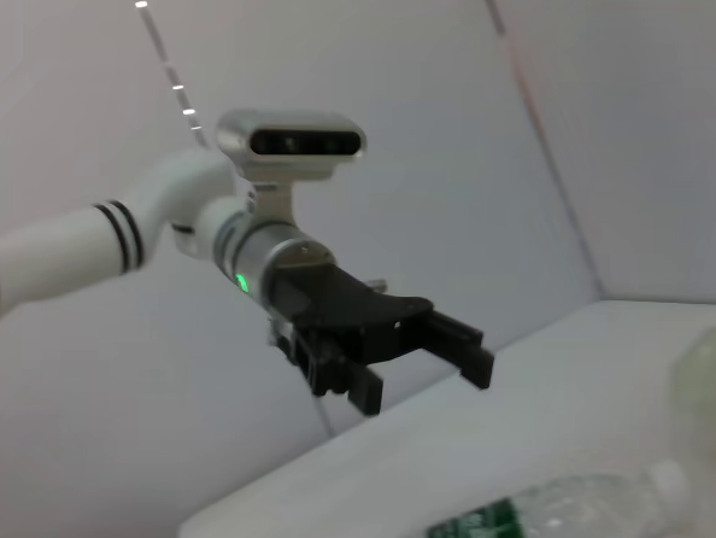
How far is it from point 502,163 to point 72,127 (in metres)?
0.52

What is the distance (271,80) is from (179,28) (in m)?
0.12

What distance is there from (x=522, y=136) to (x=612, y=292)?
0.773ft

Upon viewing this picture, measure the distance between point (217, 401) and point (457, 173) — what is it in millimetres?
412

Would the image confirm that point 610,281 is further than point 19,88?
Yes

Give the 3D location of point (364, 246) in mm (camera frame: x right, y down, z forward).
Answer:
(8, -28, 915)

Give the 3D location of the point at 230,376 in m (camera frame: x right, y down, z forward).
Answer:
(-0.153, 0.130, 0.886)

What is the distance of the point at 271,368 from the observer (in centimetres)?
89.6

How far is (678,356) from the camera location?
68.5 centimetres

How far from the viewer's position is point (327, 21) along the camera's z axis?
2.900ft

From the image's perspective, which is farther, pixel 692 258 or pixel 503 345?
pixel 503 345

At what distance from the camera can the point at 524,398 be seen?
29.37 inches

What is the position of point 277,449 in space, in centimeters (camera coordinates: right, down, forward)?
(-9.8, 22.1, 90.0)

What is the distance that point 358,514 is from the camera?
64.9 centimetres

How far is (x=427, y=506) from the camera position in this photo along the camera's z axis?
23.86 inches

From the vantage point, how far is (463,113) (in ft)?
3.05

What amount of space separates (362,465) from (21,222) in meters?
0.46

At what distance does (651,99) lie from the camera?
735mm

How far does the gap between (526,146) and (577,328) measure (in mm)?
244

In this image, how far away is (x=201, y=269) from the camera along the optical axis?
87.2 centimetres

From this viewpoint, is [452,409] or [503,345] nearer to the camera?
[452,409]
